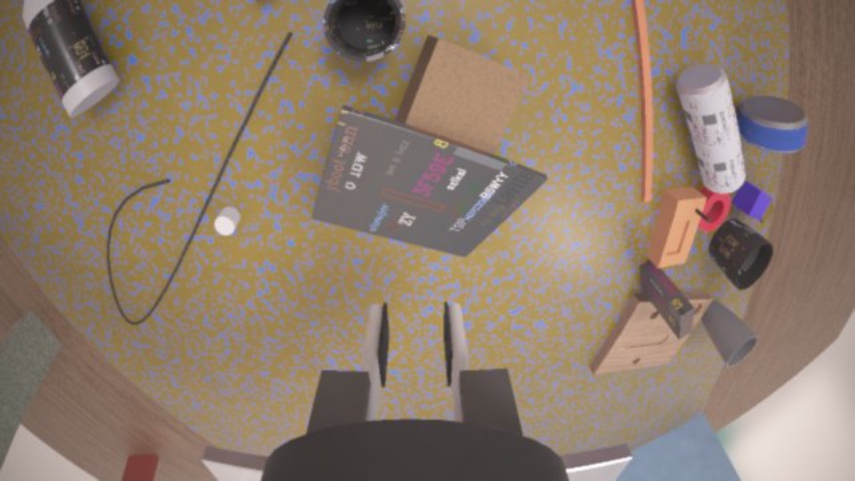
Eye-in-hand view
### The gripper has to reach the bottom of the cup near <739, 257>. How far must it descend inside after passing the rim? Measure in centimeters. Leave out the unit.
6.1

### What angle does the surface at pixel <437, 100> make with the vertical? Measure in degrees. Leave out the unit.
90

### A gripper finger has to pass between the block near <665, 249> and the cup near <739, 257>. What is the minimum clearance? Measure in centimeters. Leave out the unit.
6.9

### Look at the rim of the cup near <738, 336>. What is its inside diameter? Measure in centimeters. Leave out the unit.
6.2

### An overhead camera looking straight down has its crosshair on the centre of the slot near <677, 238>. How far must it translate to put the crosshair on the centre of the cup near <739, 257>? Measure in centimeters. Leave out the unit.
14.0

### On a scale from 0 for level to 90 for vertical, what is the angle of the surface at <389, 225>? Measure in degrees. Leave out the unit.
27

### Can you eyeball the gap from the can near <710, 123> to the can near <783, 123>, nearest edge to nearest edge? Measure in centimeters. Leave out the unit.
1.4

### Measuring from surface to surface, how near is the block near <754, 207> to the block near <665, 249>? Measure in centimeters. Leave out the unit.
8.9

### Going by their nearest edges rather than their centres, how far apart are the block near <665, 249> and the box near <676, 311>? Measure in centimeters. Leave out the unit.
0.5

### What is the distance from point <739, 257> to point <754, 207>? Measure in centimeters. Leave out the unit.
6.5

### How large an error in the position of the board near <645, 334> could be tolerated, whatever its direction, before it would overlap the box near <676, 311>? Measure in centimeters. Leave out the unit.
0.7

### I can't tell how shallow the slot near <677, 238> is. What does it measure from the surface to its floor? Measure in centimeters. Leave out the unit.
0.5

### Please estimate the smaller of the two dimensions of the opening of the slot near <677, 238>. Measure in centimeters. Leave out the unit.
2.3

